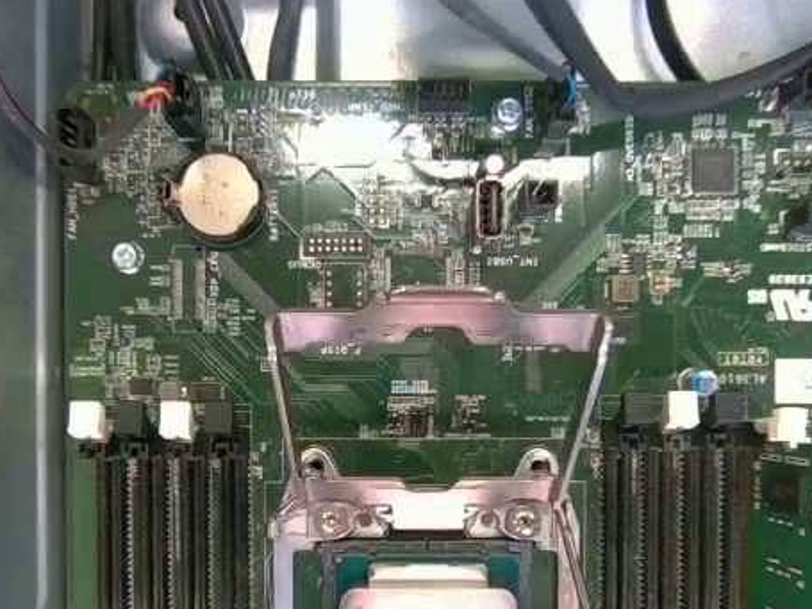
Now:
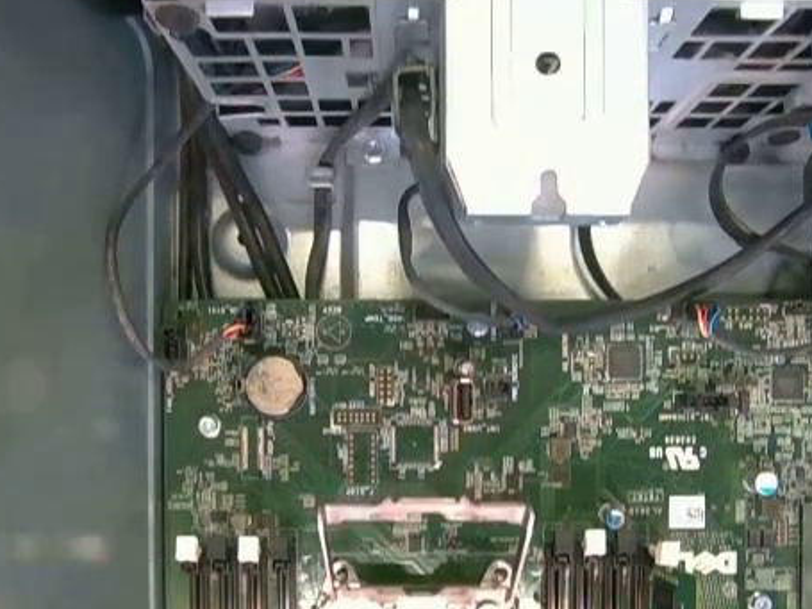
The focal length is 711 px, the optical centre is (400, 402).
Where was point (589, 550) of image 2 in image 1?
[673, 423]
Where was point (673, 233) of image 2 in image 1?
[774, 3]
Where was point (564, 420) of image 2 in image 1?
[629, 250]
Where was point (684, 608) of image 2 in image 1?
out of view
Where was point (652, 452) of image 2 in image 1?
[752, 297]
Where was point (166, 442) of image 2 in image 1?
[67, 279]
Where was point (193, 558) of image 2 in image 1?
[97, 434]
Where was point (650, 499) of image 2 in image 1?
[750, 362]
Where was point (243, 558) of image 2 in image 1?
[168, 433]
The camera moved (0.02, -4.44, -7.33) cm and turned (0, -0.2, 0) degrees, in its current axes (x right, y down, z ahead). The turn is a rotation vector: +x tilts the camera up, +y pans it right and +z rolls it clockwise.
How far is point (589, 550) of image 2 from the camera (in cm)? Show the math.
Match in image 1: (673, 423)
Lens distortion: small
Corrected for the turn = (673, 423) rotated by (0, 0.2, 0) degrees = (676, 423)
Parallax in y = 423 − 550 = -127 px
Pixels from centre = 423 − 402 = 21 px
Depth = (focal length × move down − pixels from centre × move ahead) / parallax = (711 × (-4.44) − 21 × (-7.33)) / (-127) = (-3156.84 − (-153.93)) / (-127) = -3002.91 / (-127) = 23.6 cm
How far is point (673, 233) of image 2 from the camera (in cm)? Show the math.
Match in image 1: (774, 3)
Lens distortion: small
Corrected for the turn = (774, 3) rotated by (0, 0.2, 0) degrees = (777, 2)
Parallax in y = 2 − 233 = -231 px
Pixels from centre = 2 − 402 = -400 px
Depth = (focal length × move down − pixels from centre × move ahead) / parallax = (711 × (-4.44) − (-400) × (-7.33)) / (-231) = (-3156.84 − 2932) / (-231) = -6088.84 / (-231) = 26.4 cm
